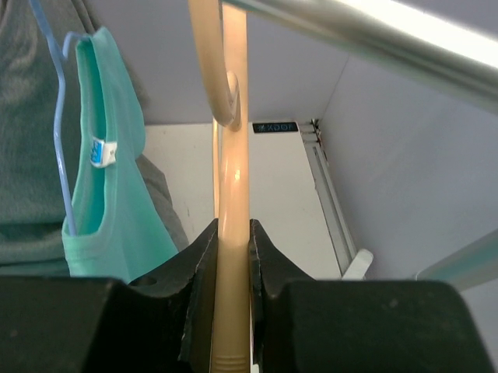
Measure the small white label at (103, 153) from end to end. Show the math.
Physical size ≈ 2.0 cm
Edges: (91, 151), (115, 155)
Size in the image = √((115 − 91)² + (155 − 151)²) = 24 px
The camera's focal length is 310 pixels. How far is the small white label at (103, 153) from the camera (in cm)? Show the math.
Distance = focal length × physical size / size in the image = 310 × 2.0 / 24 = 25.8 cm
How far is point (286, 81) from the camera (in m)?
0.668
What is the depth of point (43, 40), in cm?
33.6
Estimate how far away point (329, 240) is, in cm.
61.9
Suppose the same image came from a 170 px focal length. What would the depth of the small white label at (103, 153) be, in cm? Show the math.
Distance = focal length × physical size / size in the image = 170 × 2.0 / 24 = 14.2 cm
